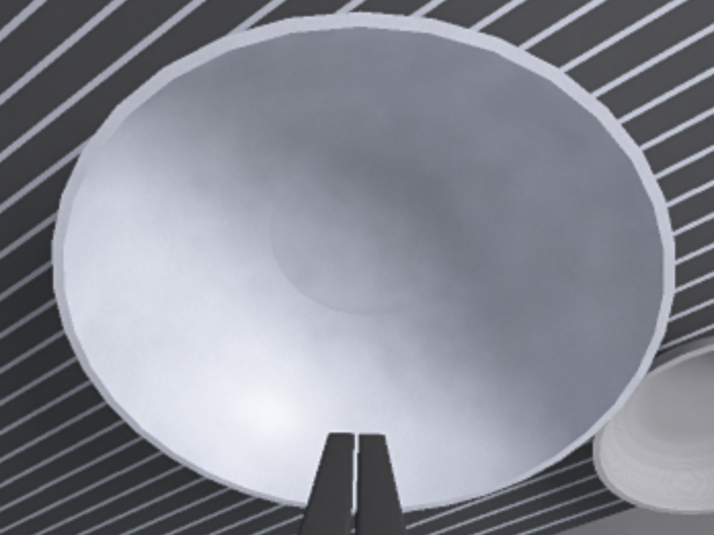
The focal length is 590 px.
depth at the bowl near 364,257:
22.3 cm
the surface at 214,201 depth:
20.4 cm
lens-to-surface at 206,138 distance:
18.1 cm
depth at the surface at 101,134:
14.2 cm
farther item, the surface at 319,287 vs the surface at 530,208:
The surface at 319,287
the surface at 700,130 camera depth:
19.5 cm
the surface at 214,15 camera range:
18.0 cm
